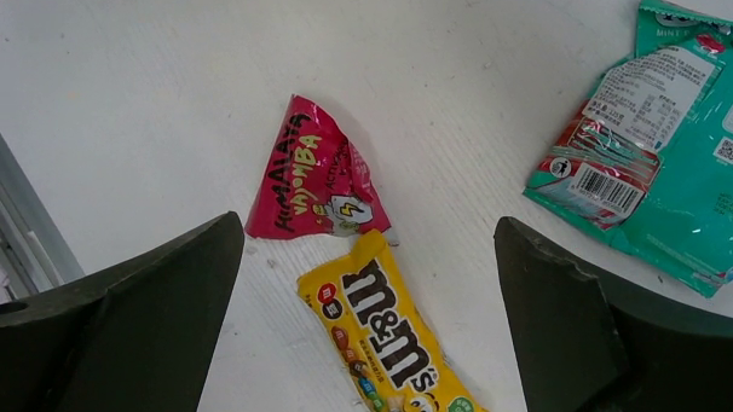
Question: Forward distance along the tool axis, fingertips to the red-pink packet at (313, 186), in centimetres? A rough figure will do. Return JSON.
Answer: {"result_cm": 8}

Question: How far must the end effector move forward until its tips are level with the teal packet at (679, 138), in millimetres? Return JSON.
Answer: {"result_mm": 101}

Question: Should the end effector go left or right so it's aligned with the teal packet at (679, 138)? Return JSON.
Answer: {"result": "right"}

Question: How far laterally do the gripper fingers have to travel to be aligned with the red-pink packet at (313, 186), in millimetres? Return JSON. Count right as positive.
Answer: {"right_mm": -35}

